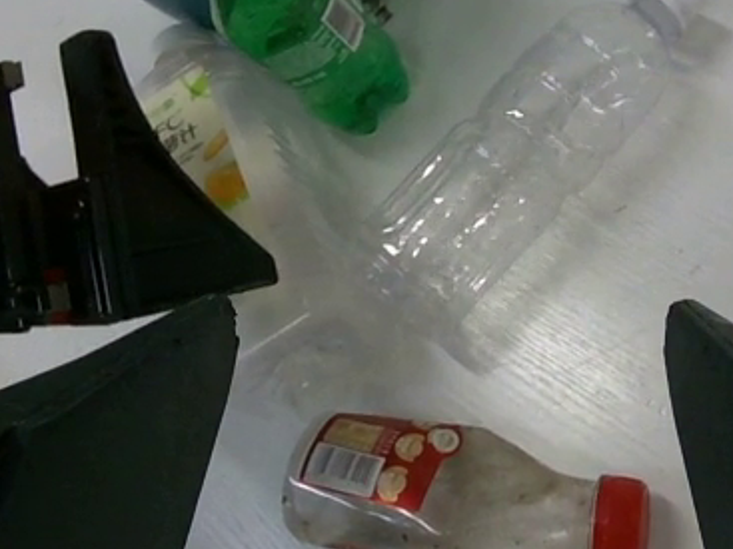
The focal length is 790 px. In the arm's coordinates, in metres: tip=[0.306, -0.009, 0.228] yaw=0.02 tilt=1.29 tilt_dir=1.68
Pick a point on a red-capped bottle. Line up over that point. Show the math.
Red-capped bottle: at (460, 502)
Going straight down, the gripper lands at: (625, 449)
Offset right in the picture ≈ -0.059 m
Offset up in the picture ≈ -0.023 m
Picture right, in the arm's axes = (cos(yaw), sin(yaw)) = (cos(0.02), sin(0.02)) = (1.000, 0.020)
Picture up, in the arm's axes = (-sin(yaw), cos(yaw)) = (-0.020, 1.000)
Move = offset right × picture right + offset up × picture up = -0.059 × (1.000, 0.020) + (-0.023) × (-0.020, 1.000) = (-0.059, -0.024) m
Goal = tip + move = (0.306, -0.009) + (-0.059, -0.024) = (0.247, -0.033) m
Length of the move = √((-0.059)² + (-0.024)²) = 0.064 m
Lined up before the move (within 0.02 m)? 0.064 ≥ 0.02, so no
